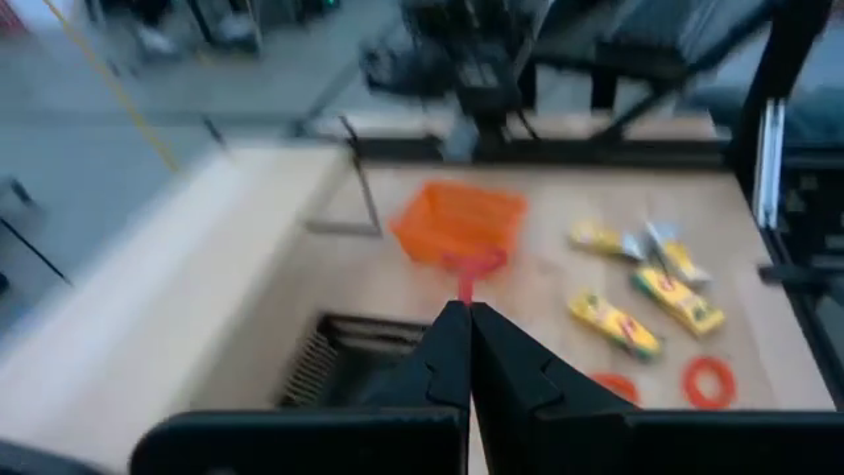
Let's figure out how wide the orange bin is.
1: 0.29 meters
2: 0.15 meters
2
